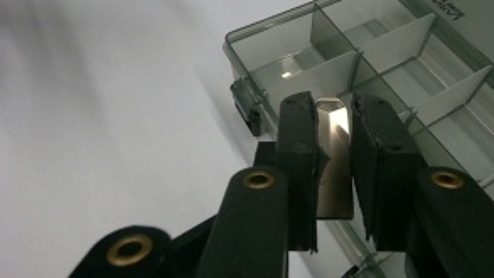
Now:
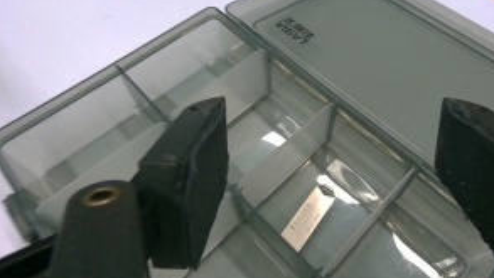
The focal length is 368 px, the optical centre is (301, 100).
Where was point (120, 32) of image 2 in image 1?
out of view
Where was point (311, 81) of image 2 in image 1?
[470, 47]
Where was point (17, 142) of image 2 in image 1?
[240, 44]
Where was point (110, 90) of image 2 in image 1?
[303, 22]
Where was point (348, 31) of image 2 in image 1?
[489, 19]
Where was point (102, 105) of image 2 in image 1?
[292, 33]
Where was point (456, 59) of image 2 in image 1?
out of view
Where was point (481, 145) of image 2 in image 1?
on the gripper
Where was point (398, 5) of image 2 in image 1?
out of view
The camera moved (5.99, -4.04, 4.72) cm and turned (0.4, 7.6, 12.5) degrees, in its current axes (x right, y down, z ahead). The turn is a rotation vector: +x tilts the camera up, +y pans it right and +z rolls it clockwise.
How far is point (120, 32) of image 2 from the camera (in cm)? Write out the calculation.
In image 1: out of view, so can't triangulate
Depth ≈ 25.8 cm
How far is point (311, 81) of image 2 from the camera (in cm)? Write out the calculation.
In image 1: (470, 47)
Lens distortion: small
Without the rotation = (470, 47) rotated by (-0.4, -7.6, -12.5) degrees = (400, 24)
Parallax in x = 400 - 311 = 89 px
Pixels from centre = 400 - 301 = 99 px
Depth = (focal length · move right - pixels from centre · move ahead) / parallax = (368 · 5.99 - 99 · 4.72) / 89 = (2204.32 - 467.28) / 89 = 1737.04 / 89 = 19.5 cm
